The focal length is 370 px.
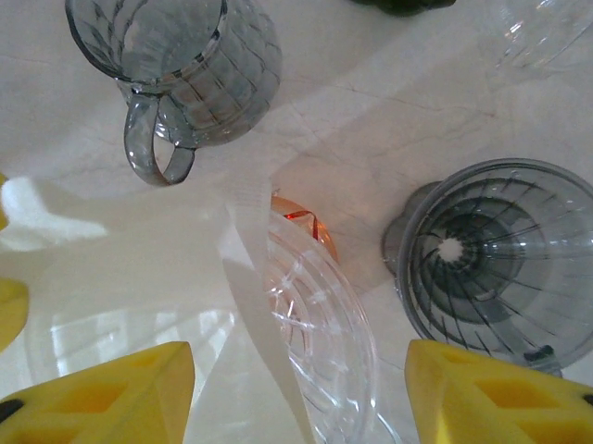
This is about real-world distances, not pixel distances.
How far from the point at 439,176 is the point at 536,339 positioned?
11.6 centimetres

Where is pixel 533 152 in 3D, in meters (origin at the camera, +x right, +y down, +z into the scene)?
(0.164, -0.049, 0.246)

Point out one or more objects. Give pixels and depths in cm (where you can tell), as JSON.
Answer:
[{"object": "pitcher", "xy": [205, 65], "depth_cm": 17.1}, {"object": "coffee filter", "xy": [248, 268]}, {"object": "grey dripper", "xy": [491, 260], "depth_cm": 23.1}]

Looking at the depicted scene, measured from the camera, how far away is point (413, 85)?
0.249m

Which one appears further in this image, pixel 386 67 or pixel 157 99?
pixel 386 67

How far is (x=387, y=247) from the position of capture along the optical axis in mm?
250

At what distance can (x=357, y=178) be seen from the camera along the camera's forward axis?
10.05 inches

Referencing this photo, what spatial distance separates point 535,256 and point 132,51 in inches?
11.29

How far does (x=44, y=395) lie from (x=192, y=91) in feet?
0.510

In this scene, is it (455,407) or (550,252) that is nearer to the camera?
(455,407)

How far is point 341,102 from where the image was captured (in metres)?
0.253

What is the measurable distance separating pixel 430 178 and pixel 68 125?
0.266 meters

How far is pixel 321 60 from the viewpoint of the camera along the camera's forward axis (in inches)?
9.95

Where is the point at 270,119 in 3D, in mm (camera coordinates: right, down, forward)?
(-16, -73, 258)

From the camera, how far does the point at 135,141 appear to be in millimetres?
180

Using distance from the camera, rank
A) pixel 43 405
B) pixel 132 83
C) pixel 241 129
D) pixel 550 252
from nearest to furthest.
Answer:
pixel 43 405 → pixel 132 83 → pixel 550 252 → pixel 241 129

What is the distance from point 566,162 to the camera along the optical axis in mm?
245

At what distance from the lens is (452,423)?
68 mm
